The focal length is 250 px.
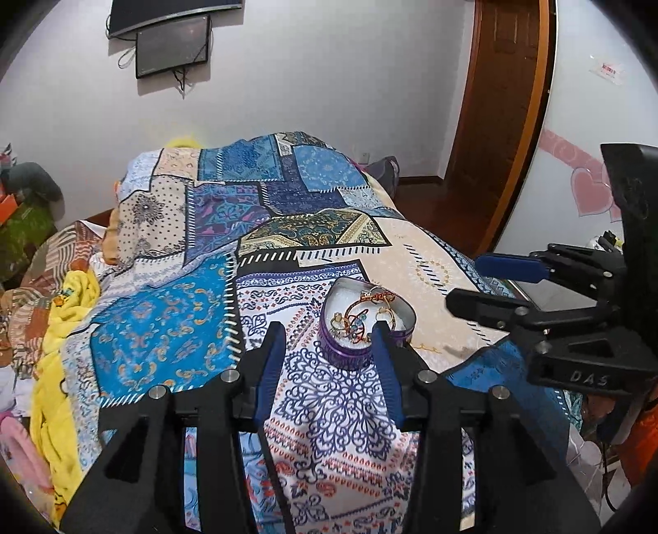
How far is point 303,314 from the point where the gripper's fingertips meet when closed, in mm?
145

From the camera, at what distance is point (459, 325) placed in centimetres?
28.1

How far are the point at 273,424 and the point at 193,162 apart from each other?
0.730 m

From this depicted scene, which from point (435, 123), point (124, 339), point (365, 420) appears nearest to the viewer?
point (365, 420)

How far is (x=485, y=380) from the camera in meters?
0.202

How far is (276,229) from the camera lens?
37.7 cm

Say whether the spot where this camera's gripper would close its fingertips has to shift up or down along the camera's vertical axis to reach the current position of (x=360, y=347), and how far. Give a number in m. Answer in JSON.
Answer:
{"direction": "down", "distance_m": 0.041}

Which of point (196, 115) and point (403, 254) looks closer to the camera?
point (403, 254)

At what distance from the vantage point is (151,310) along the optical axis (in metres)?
0.248

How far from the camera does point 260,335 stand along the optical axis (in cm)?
25.6

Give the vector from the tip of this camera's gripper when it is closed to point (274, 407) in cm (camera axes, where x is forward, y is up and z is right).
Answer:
(7.0, -9.5, -5.0)

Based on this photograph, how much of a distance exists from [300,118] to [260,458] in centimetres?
158.6

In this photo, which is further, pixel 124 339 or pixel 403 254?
pixel 403 254

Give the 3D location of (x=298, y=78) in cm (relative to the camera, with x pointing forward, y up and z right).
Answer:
(115.8, 107.2, -17.8)

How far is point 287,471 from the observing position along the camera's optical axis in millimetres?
153

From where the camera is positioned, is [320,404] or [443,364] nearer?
[320,404]

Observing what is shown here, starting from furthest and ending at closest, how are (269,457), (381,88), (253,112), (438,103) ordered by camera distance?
(438,103) > (381,88) > (253,112) > (269,457)

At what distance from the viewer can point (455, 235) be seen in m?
1.582

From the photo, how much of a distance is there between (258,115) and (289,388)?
1.453m

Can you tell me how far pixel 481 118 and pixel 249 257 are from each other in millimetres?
2048

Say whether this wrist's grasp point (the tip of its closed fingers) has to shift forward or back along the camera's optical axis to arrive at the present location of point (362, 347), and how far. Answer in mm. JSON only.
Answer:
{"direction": "forward", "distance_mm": 89}

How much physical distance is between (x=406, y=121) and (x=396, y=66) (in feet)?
1.498

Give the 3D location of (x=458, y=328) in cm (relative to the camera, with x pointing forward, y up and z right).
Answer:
(27.7, -7.9, 15.9)

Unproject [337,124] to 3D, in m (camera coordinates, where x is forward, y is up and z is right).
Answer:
(1.466, 0.916, 0.052)

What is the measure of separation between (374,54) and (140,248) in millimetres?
1662

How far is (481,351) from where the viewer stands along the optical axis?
235 millimetres

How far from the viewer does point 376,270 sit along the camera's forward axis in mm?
349
